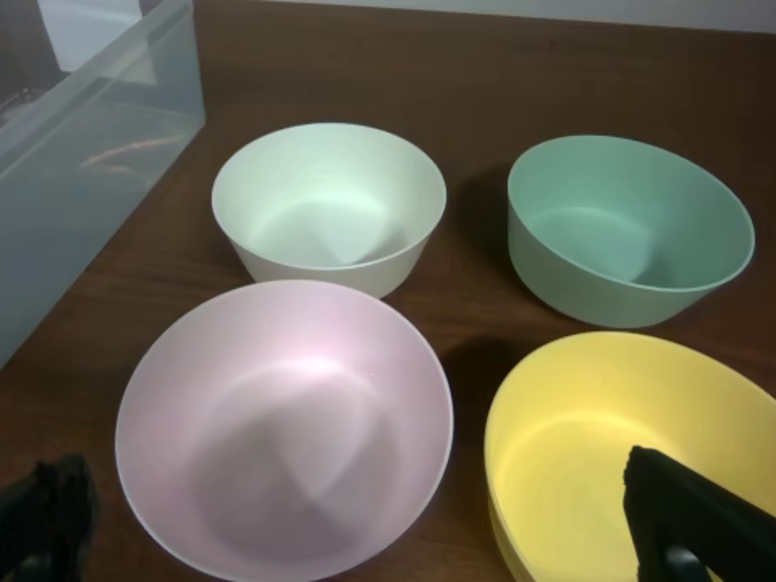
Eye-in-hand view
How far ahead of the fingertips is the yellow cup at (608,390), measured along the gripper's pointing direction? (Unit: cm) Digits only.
11.9
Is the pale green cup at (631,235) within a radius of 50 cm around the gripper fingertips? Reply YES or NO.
YES.
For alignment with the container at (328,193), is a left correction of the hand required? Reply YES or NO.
YES.
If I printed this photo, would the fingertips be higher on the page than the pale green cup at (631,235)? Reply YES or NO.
NO.
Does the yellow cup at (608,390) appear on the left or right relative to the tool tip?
right
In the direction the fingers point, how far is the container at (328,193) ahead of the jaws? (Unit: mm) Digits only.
255
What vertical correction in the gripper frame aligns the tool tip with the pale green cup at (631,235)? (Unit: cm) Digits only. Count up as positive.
-3.1
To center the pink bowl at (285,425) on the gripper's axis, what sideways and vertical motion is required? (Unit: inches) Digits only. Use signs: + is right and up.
[-1.1, -3.3]
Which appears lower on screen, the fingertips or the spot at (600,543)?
The spot at (600,543).
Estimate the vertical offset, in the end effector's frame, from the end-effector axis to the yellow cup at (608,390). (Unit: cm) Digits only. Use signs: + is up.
-6.5
